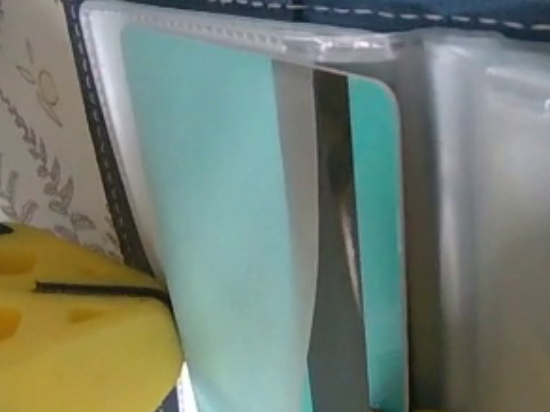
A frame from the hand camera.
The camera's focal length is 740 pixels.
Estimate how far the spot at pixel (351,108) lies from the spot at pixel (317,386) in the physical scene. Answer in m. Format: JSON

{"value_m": 0.041}

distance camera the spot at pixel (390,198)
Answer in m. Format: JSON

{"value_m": 0.076}

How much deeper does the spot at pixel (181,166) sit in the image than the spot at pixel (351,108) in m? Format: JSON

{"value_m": 0.032}

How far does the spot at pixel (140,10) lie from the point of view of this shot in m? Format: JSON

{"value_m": 0.105}

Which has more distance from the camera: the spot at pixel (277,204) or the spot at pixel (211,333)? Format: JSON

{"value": "spot at pixel (211,333)"}

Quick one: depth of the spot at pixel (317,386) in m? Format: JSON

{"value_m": 0.099}

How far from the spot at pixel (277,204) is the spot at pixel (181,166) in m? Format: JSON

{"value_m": 0.022}

